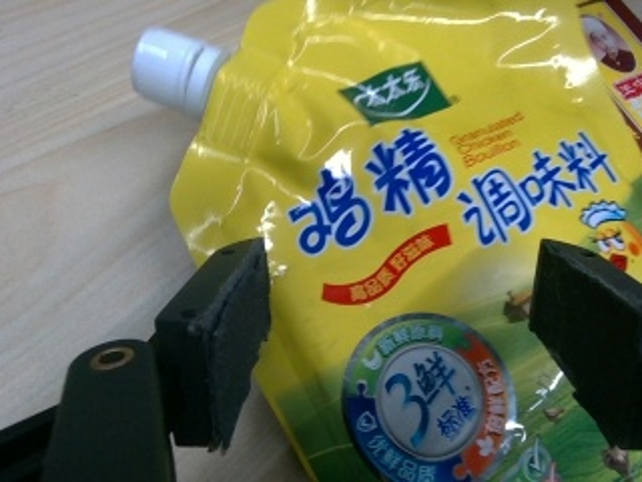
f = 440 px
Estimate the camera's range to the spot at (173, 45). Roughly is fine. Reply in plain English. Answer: 5 in, roughly.
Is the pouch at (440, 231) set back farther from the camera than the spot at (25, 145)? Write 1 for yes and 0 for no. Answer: 0
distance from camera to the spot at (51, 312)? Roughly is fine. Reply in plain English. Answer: Around 5 in.
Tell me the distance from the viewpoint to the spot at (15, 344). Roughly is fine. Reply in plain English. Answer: I'd estimate 5 in.
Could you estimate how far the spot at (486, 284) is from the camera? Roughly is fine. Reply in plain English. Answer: About 5 in.
